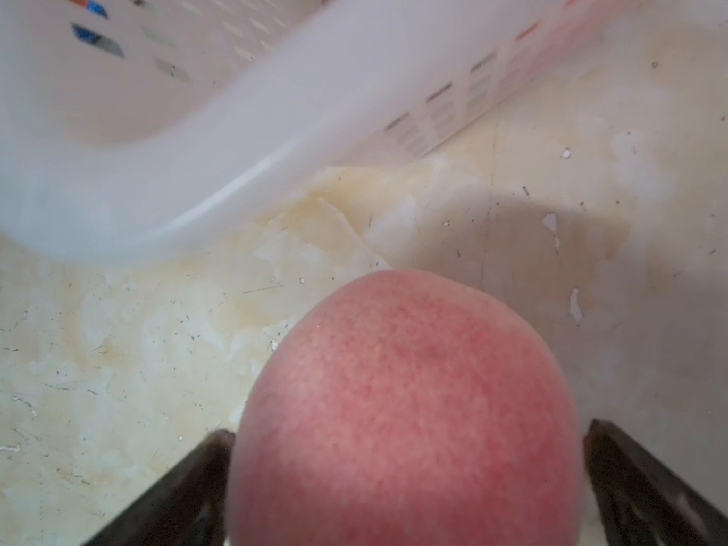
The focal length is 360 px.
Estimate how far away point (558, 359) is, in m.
0.124
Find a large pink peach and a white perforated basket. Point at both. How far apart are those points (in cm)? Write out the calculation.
Large pink peach: pixel (408, 461), depth ~ 5.8 cm
White perforated basket: pixel (81, 22), depth ~ 6.5 cm
Difference across the image ~ 9.2 cm
Depth difference = 6.5 - 5.8 = 0.7 cm
Total distance = sqrt(difference across the image**2 + depth difference**2) = sqrt(9.2**2 + 0.7**2) = 9.2 cm
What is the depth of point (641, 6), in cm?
12.8
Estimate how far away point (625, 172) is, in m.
0.125
